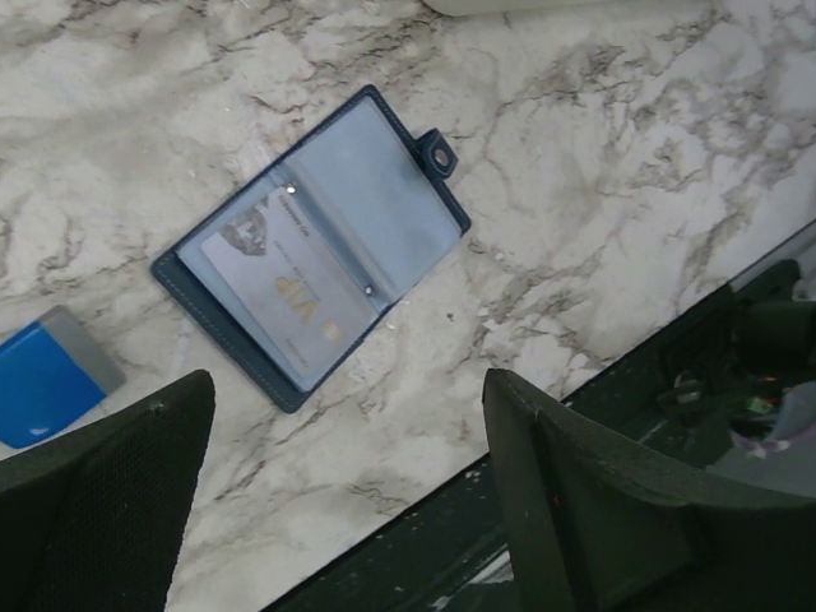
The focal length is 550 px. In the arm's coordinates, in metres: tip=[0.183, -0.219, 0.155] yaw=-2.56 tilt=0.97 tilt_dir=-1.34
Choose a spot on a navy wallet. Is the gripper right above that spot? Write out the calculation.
Navy wallet: at (292, 268)
Spot straight below the gripper: (234, 353)
Error right in the picture ≈ 0.029 m
Error up in the picture ≈ 0.043 m
Picture right, in the arm's axes = (cos(yaw), sin(yaw)) = (cos(-2.56), sin(-2.56)) = (-0.836, -0.549)
Picture up, in the arm's axes = (-sin(yaw), cos(yaw)) = (0.549, -0.836)
Move = error right × picture right + error up × picture up = 0.029 × (-0.836, -0.549) + 0.043 × (0.549, -0.836) = (-0.001, -0.052) m
Goal = tip + move = (0.183, -0.219) + (-0.001, -0.052) = (0.182, -0.271) m
Distance to move = √((-0.001)² + (-0.052)²) = 0.052 m
Lined up (within 0.02 m)? 0.052 ≥ 0.02, so no
